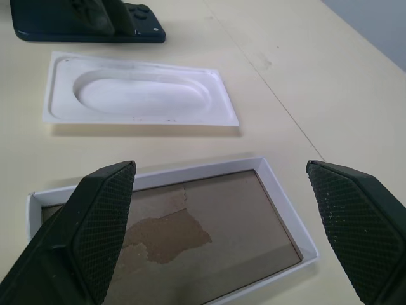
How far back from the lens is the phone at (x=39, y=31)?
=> 259 mm.
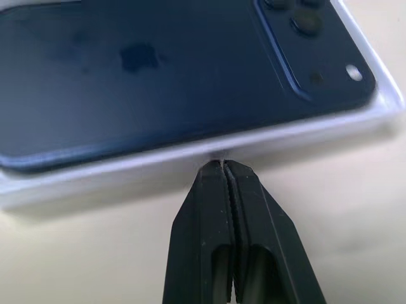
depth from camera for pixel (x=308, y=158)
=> 105 mm.
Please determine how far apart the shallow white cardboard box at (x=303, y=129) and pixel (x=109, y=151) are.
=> 75 mm.
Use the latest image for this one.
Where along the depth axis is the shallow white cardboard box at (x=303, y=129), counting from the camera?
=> 101 mm.
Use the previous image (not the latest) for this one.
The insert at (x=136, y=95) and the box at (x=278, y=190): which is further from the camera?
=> The insert.
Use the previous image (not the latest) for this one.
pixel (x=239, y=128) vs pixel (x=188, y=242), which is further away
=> Pixel (x=239, y=128).
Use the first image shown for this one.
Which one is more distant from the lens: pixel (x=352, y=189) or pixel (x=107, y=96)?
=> Pixel (x=107, y=96).
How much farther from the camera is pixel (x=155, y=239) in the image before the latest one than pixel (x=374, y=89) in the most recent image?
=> 72 mm.
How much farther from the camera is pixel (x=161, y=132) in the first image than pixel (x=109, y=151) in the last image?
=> 154 mm.
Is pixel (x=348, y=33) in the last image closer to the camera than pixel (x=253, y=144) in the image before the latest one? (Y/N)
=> Y.
